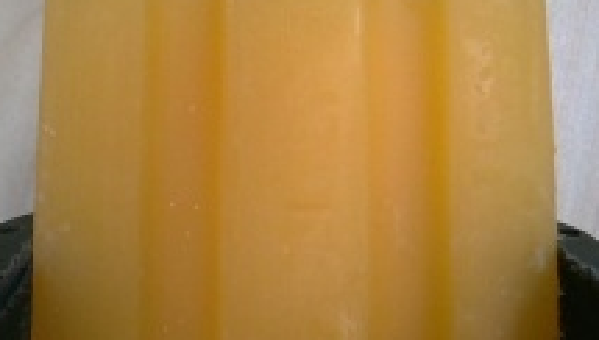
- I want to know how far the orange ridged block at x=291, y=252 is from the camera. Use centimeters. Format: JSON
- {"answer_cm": 7.5}
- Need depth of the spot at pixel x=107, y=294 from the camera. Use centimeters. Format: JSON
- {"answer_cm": 7.4}
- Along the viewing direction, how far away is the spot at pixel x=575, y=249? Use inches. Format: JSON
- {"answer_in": 3.4}
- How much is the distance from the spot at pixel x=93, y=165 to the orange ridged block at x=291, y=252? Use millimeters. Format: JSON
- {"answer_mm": 28}
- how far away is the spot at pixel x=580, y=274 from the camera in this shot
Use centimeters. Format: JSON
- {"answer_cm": 8.0}
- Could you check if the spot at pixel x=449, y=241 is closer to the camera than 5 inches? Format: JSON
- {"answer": true}
